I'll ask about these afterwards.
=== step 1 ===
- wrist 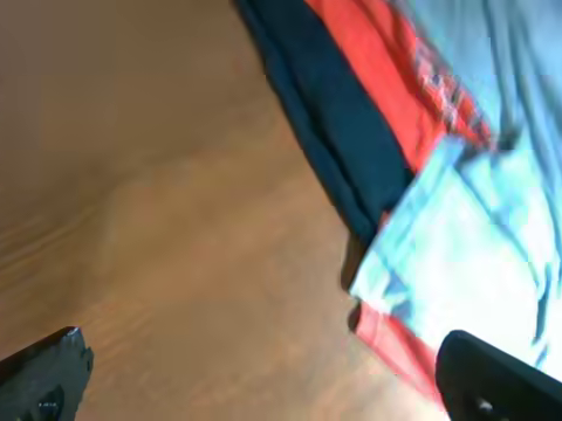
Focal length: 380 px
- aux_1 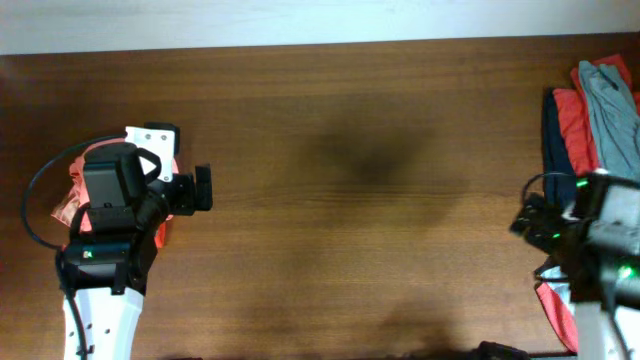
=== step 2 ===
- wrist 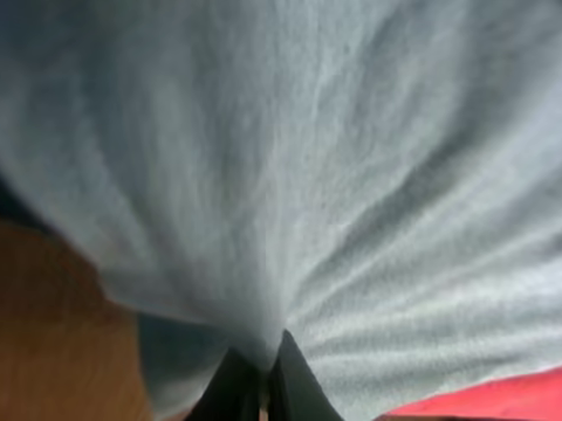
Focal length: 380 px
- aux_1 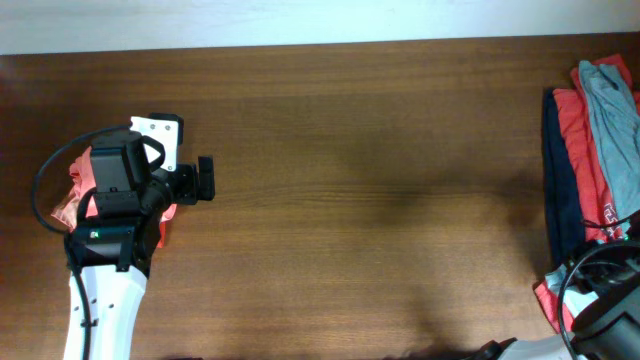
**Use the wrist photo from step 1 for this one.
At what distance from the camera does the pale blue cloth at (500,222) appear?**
~29.7 centimeters

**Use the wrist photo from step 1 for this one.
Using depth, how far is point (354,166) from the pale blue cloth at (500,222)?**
~11.9 centimeters

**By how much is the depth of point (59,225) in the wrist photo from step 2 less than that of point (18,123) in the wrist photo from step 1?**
21.7 centimeters

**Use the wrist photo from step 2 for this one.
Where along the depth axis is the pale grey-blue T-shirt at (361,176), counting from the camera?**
~10.3 centimeters

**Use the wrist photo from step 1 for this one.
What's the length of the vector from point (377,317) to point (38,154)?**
~31.3 centimeters

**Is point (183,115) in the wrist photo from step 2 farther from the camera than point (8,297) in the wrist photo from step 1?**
No

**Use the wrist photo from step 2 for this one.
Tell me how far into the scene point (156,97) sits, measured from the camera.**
~8.6 centimeters

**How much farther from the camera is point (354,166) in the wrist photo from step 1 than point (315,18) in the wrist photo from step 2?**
22.5 centimeters

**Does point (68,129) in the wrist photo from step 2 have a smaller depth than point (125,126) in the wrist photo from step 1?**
Yes

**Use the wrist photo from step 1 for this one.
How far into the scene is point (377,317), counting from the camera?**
~29.9 centimeters

